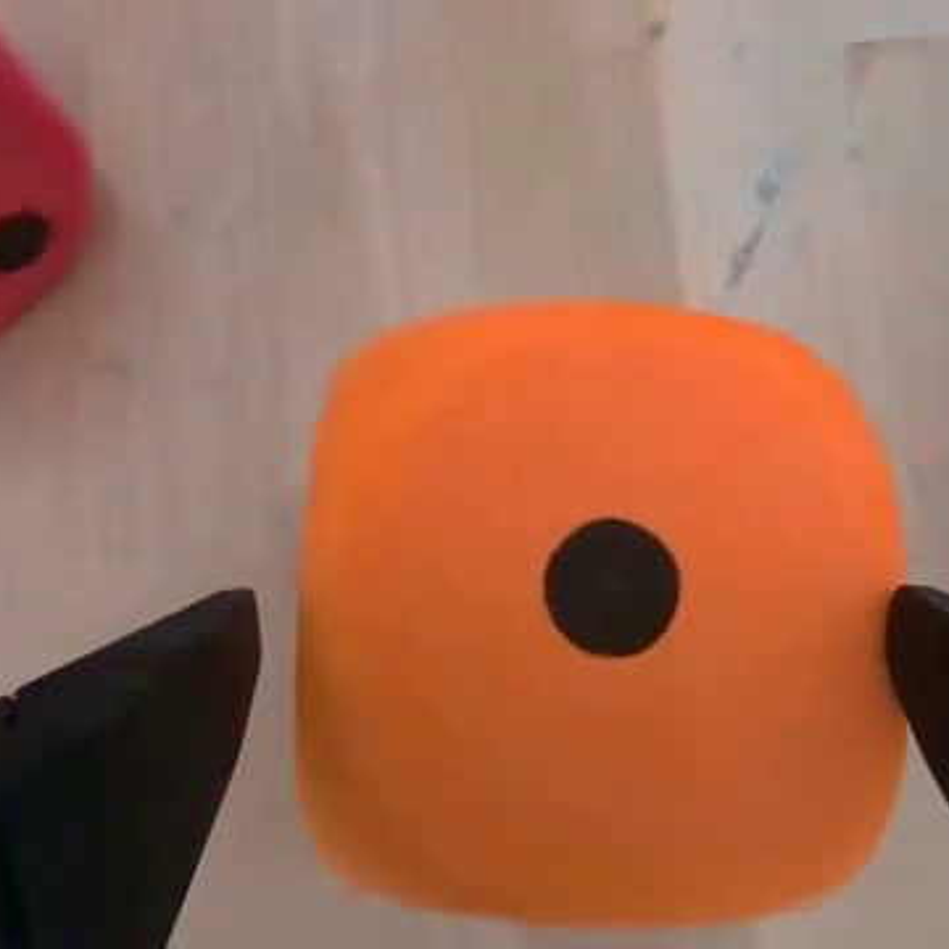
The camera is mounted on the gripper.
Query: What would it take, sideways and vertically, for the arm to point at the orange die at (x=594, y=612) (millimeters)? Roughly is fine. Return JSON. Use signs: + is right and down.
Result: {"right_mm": 2, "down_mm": -6}
